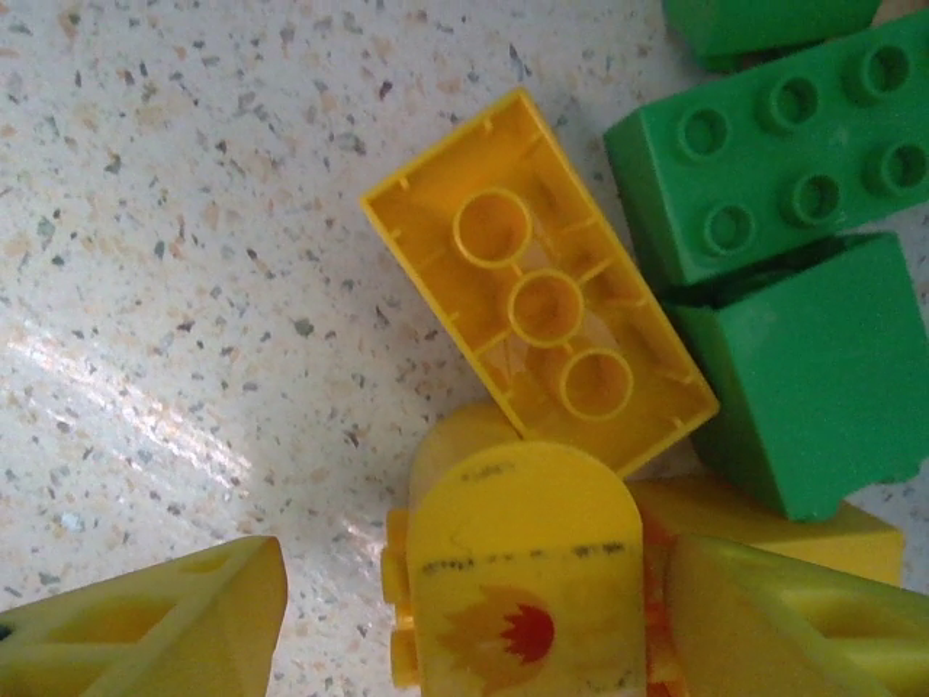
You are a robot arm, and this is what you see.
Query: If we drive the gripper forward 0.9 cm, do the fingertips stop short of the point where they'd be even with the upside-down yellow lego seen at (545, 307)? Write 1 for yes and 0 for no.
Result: 1
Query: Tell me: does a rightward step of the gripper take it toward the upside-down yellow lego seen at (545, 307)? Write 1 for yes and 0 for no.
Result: 1
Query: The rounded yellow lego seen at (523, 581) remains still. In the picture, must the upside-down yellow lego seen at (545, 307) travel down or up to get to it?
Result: Down.
